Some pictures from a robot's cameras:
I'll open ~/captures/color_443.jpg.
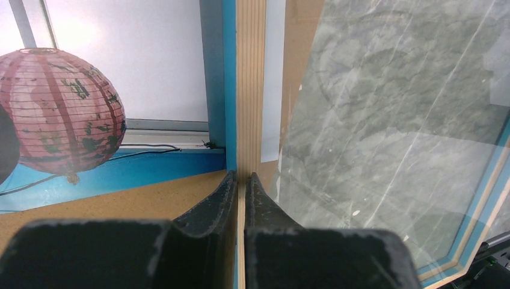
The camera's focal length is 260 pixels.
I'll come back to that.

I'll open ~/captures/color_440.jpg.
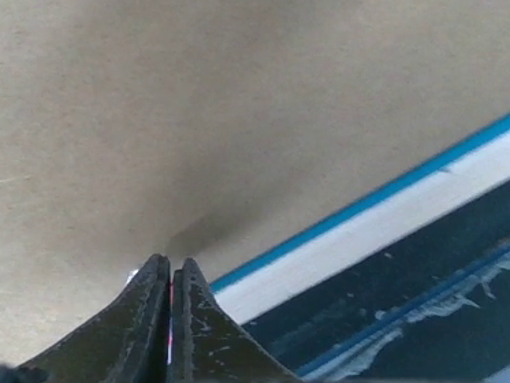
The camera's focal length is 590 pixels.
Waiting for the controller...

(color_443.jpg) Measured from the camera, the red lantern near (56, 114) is 4.7in away.
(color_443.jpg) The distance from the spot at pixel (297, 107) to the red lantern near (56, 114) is 5.2in.
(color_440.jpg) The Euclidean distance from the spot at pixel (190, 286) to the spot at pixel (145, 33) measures 2.6in.
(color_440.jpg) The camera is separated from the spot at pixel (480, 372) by 9.3in.
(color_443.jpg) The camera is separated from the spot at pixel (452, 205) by 12.2in.
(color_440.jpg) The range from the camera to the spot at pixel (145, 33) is 5.7in.
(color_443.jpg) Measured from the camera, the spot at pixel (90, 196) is 5.4in away.
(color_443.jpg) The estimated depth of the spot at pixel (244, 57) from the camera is 5.3in.
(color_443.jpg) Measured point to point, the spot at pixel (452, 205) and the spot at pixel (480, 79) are 6.1in apart.
